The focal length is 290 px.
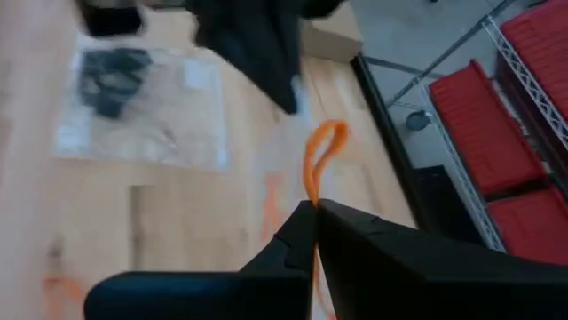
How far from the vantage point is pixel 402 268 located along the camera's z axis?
4.9cm

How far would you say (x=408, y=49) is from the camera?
2.352m

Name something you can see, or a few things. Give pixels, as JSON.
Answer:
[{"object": "orange rubber band", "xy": [321, 160]}]

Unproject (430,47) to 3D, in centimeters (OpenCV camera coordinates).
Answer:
(130.3, -103.0, 256.6)

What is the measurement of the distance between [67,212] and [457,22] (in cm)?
389.6

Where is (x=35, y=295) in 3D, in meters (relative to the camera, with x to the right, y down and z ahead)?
(-0.180, 0.095, 0.204)

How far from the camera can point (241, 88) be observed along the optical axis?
380 mm

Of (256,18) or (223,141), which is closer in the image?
(256,18)

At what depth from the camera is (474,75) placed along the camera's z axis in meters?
1.206

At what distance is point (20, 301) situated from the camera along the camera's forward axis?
0.200 metres

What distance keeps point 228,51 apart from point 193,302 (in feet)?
0.556

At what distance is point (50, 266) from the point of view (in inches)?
8.46

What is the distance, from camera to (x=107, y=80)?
0.988 feet

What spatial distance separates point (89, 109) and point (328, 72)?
34.8cm

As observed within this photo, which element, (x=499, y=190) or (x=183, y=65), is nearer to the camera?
(x=183, y=65)

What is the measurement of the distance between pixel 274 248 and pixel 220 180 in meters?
0.250

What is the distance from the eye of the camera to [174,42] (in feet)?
1.200

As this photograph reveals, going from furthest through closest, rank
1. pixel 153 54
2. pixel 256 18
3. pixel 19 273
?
pixel 153 54
pixel 19 273
pixel 256 18
